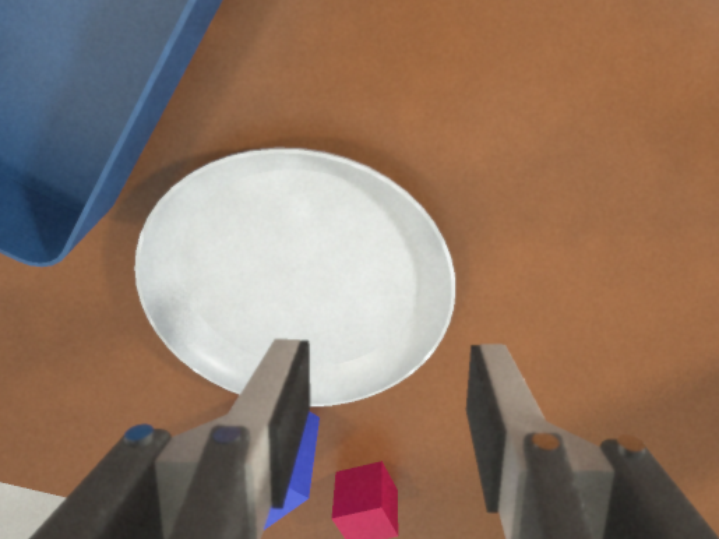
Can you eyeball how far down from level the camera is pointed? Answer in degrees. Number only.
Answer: 56
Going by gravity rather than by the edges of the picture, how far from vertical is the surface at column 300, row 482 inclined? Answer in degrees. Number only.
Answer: 0
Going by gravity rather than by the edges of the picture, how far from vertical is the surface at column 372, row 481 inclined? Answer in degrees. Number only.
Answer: 0
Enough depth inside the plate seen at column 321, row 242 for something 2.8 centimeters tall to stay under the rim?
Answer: no
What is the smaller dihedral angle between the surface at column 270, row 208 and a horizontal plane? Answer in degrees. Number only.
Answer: 0
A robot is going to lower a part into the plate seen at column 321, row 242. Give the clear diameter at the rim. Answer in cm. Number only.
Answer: 12.8
